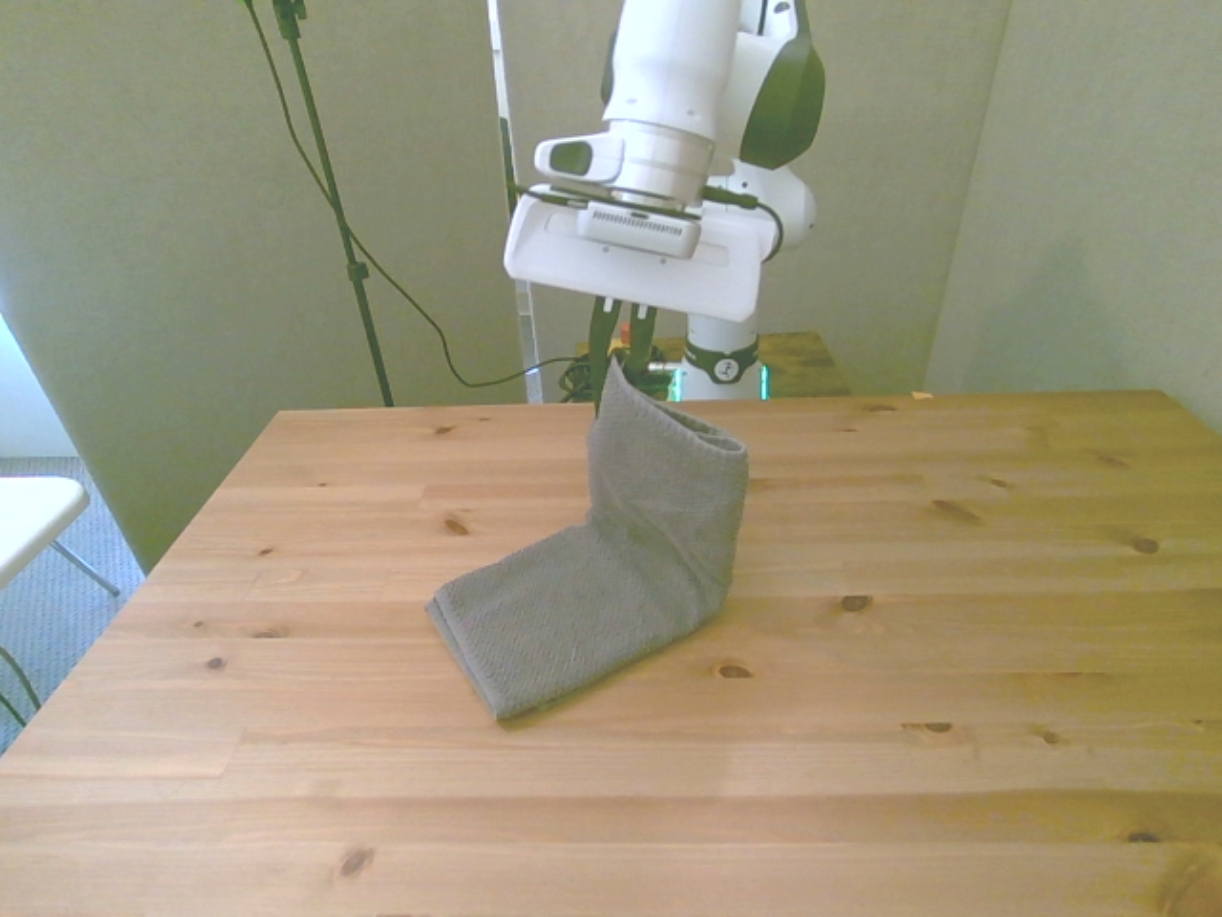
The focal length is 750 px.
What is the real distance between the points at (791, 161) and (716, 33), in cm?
14.7
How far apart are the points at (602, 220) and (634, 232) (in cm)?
2.6
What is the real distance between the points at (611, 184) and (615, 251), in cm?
5.1
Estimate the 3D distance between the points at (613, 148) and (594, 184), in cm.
2.8
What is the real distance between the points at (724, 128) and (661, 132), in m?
0.106
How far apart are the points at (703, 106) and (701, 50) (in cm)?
3.5
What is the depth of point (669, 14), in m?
0.506
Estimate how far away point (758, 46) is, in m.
0.594
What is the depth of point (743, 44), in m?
0.594
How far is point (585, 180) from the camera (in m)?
0.547
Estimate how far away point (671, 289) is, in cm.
58.0
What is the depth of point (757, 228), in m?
0.577
